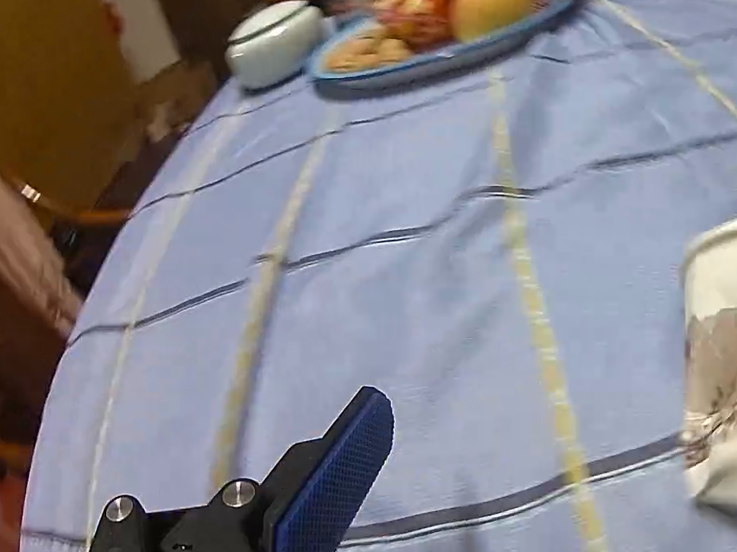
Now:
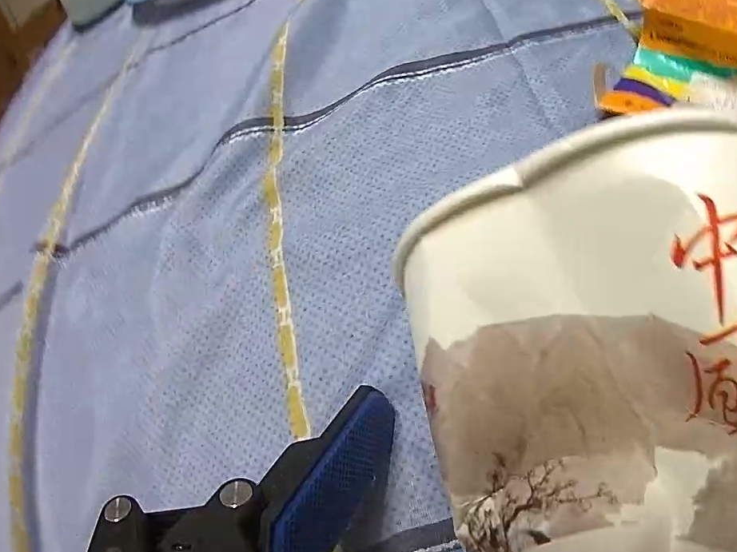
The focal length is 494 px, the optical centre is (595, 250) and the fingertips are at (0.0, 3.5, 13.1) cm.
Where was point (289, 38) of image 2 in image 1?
[507, 132]
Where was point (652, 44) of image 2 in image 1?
out of view
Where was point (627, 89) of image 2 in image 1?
out of view
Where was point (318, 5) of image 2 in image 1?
[523, 109]
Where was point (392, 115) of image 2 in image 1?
[603, 193]
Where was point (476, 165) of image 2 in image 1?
[668, 232]
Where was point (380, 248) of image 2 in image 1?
[603, 278]
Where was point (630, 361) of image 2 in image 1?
out of view
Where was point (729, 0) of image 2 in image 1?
out of view
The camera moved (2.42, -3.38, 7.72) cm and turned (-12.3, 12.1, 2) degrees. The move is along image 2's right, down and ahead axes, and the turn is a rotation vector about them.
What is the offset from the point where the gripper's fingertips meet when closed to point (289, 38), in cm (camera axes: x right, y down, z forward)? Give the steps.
Same point in image 1: (507, 132)
Lens distortion: too large to triangulate
Depth ≈ 18.9 cm
Right of the camera ≈ -14.8 cm
Down from the camera ≈ -10.3 cm
Offset = (right, down, depth) − fingertips = (-14.8, -10.3, 18.9) − (0.0, 3.5, 13.1) = (-14.8, -13.8, 5.8) cm
Between the fingers? no
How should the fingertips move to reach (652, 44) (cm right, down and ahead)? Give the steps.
Same point in image 1: out of view, so can't triangulate
Depth ≈ 18.1 cm
Right of the camera ≈ 2.2 cm
Down from the camera ≈ -8.1 cm
Offset = (right, down, depth) − fingertips = (2.2, -8.1, 18.1) − (0.0, 3.5, 13.1) = (2.2, -11.6, 5.0) cm
Between the fingers? no
